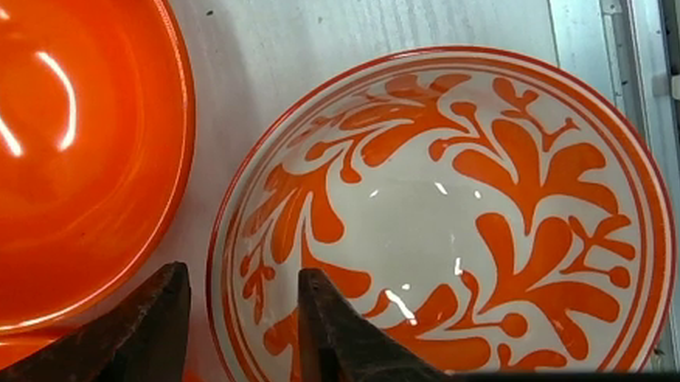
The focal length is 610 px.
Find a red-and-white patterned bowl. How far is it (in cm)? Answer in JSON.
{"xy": [477, 199], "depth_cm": 18.7}
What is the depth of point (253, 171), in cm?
14.9
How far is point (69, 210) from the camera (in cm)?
17.5
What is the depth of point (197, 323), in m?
0.21
